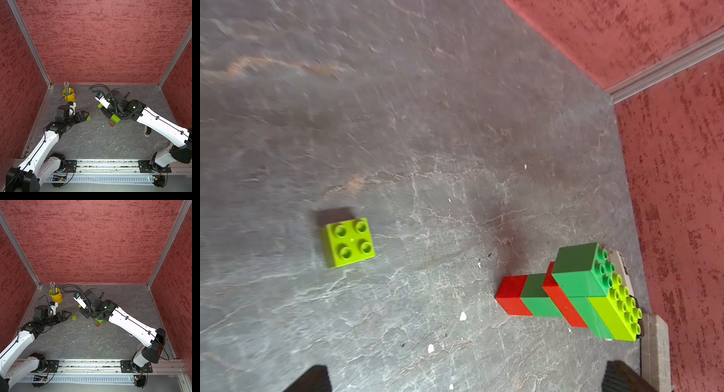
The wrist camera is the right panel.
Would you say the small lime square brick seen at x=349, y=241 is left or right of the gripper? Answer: left
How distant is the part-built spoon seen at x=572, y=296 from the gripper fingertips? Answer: around 0.198 m
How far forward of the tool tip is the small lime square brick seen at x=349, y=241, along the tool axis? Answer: around 0.126 m
